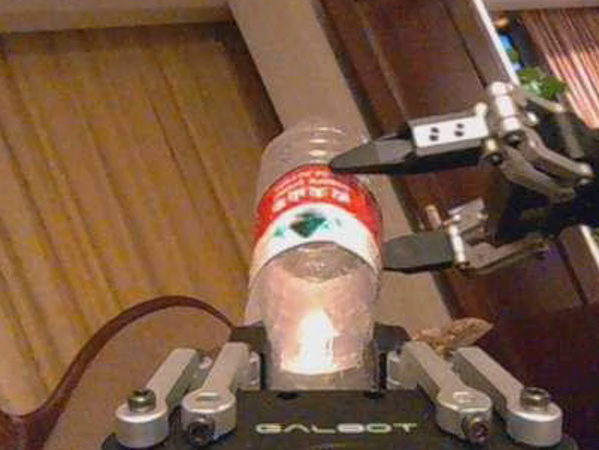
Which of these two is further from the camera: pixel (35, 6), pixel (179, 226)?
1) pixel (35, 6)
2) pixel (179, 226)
2)
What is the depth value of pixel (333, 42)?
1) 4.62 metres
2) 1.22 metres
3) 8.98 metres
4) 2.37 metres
4)
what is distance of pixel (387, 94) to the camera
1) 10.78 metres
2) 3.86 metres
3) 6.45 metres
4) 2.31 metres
4)
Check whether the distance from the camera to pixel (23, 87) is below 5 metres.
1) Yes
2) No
1)
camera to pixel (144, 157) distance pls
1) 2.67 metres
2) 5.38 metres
1)
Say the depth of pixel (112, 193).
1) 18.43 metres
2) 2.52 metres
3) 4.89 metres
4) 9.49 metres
2)
